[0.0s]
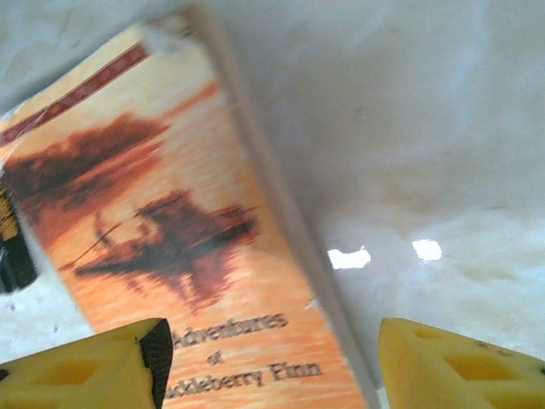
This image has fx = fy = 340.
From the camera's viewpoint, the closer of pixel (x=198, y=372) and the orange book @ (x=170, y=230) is the orange book @ (x=170, y=230).
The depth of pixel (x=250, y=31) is 119 millimetres.
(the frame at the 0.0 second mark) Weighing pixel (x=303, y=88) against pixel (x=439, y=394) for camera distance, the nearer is pixel (x=439, y=394).
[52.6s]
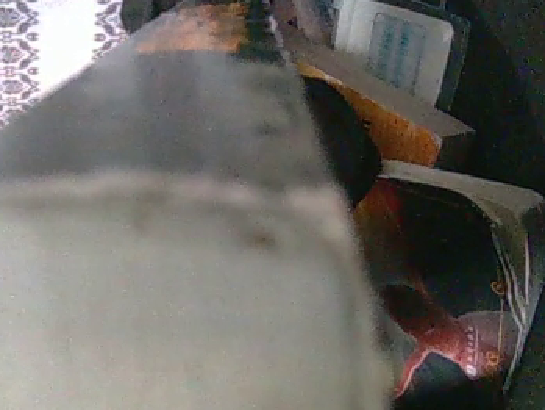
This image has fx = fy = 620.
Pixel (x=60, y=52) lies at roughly 724 millimetres from the camera.
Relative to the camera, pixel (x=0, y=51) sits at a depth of 697 millimetres.
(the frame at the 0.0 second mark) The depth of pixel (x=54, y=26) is 128 millimetres.
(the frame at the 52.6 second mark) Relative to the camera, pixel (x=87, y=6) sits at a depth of 676 millimetres.
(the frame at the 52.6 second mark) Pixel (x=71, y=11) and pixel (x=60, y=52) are 67 millimetres apart.
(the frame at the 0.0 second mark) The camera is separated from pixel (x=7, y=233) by 151 millimetres.
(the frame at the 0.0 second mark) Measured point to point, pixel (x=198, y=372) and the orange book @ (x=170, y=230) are 66 millimetres apart.
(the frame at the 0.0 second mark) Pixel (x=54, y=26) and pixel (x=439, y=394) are 169 millimetres apart.
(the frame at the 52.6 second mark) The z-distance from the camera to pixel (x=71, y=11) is 673 millimetres.
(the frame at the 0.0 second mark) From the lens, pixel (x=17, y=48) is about 133 millimetres away.
